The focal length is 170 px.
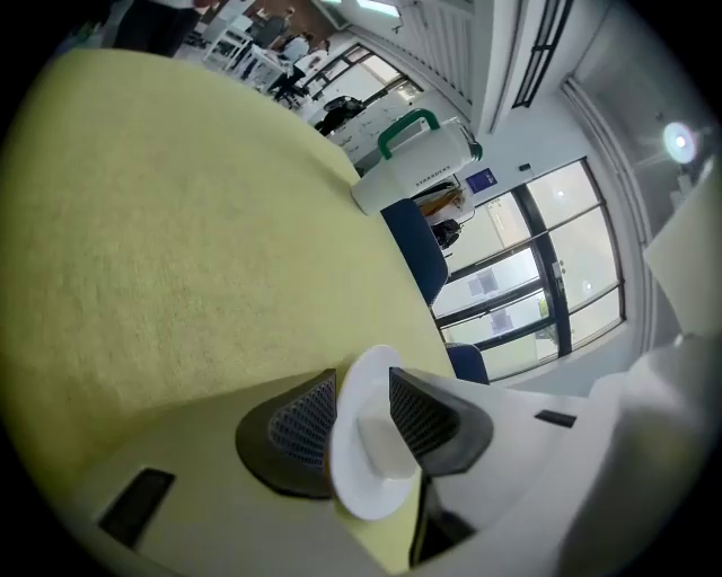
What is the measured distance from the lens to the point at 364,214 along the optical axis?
32.0 cm

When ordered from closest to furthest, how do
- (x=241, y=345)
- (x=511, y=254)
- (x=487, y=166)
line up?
(x=241, y=345), (x=487, y=166), (x=511, y=254)

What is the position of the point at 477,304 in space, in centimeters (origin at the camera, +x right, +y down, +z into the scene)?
(210.8, 31.7, 279.1)

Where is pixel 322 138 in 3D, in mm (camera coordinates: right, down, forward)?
(-96, -349, 315)

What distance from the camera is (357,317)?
0.566 feet

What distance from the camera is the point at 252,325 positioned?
8.7 cm

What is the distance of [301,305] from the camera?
122 millimetres

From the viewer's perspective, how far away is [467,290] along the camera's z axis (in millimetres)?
2827

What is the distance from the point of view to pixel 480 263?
8.635 feet

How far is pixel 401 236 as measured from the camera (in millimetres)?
462

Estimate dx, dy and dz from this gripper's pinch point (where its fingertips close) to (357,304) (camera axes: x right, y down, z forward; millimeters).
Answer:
(-15, -35, 71)

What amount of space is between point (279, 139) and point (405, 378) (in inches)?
11.88

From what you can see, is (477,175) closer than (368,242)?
No

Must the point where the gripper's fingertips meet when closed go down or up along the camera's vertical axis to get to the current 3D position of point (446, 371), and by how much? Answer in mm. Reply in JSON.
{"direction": "down", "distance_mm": 158}

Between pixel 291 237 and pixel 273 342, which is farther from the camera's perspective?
pixel 291 237

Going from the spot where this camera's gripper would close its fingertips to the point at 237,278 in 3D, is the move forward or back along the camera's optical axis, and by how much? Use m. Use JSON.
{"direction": "back", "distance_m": 0.021}

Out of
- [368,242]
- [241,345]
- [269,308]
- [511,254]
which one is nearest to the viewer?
[241,345]

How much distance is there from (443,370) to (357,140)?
11.233 feet

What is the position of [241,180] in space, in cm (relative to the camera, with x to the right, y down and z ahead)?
(-10.1, -9.0, 11.1)

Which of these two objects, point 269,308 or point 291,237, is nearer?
point 269,308

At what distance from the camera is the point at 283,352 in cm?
9.7

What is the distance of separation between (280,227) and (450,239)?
2.594 meters

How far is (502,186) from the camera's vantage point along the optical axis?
6.633 feet

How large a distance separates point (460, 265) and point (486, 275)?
51.1 centimetres

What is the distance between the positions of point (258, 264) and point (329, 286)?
0.221ft

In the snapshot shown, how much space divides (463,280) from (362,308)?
320.5 centimetres

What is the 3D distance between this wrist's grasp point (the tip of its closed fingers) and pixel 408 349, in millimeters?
154
